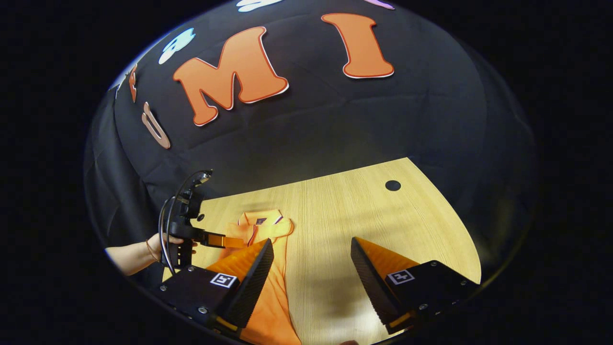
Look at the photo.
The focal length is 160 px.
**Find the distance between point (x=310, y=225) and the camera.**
0.423m.

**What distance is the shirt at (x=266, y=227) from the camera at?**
0.437m.

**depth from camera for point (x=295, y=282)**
0.275m.

